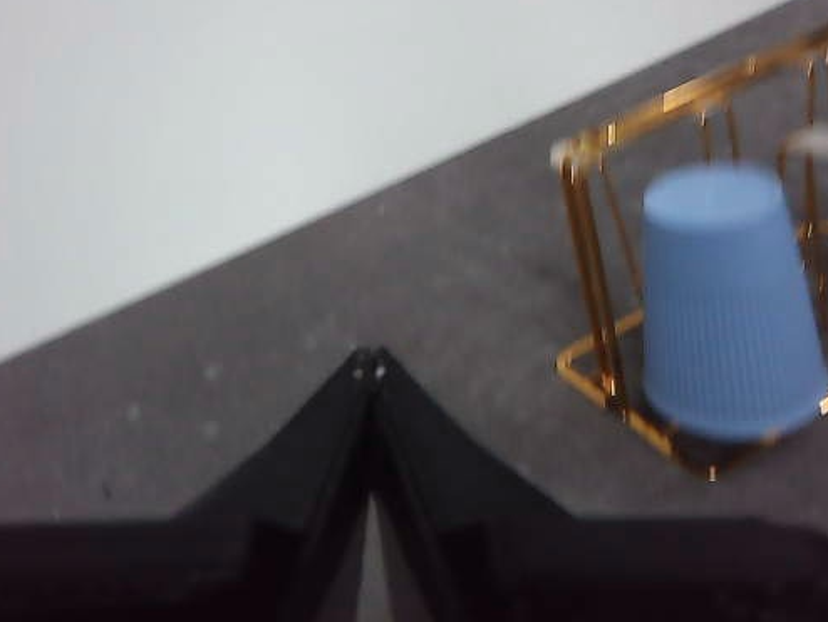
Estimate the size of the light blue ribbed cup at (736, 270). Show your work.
Actual size ≈ 12.4 cm
Endpoints: (736, 165), (736, 440)
Size in the image = 440 − 165 = 275 px
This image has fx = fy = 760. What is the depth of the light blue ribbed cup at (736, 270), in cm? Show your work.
Distance from the camera = focal length × actual size / size in the image = 760 × 12.4 / 275 = 34.3 cm
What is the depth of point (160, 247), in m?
0.75
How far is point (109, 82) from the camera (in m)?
0.68
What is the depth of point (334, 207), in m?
0.81
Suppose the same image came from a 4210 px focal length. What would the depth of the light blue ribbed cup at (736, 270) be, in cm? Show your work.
Distance from the camera = focal length × actual size / size in the image = 4210 × 12.4 / 275 = 189.8 cm
